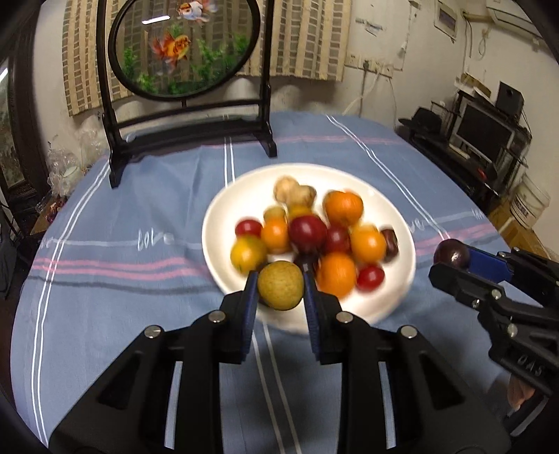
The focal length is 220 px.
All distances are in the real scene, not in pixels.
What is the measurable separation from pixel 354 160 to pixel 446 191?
0.232 meters

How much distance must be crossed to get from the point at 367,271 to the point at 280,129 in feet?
1.404

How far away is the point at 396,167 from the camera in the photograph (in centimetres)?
41.0

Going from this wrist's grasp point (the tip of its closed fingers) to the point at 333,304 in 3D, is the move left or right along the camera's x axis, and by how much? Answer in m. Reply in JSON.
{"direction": "right", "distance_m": 0.024}

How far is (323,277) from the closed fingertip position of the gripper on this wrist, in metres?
0.075

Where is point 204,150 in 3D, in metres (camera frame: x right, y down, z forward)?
(-0.160, -0.152, 0.426)

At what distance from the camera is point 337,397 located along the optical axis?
137 mm

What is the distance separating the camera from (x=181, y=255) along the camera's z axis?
8.83 inches

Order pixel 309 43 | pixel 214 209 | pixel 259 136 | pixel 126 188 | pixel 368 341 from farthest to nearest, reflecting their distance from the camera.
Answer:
pixel 309 43
pixel 259 136
pixel 126 188
pixel 214 209
pixel 368 341

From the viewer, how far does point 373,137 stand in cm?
51.5

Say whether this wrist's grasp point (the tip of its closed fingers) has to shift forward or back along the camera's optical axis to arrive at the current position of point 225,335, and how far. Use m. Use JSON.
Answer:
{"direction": "back", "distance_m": 0.058}

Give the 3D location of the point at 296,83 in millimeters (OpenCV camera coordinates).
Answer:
(86, -704, 935)

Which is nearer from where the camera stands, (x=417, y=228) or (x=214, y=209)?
(x=214, y=209)

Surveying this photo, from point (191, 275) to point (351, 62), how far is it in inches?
48.86

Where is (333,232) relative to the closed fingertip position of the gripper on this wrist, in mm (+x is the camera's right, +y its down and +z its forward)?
(57, -23, 91)

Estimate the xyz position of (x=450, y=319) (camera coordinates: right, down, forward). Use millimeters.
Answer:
(211, 121, 182)

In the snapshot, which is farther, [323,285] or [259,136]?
[259,136]

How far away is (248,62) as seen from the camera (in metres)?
0.773

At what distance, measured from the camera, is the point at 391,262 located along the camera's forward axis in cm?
23.3

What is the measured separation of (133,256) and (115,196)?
0.559ft

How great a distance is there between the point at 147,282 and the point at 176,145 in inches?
12.41

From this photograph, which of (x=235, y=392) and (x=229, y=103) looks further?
(x=229, y=103)

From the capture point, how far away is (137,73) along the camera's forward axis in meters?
0.270

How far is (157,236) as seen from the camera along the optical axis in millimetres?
237

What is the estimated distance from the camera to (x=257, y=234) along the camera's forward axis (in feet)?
0.762

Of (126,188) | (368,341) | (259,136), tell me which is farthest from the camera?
(259,136)

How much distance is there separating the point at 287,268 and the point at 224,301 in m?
0.038
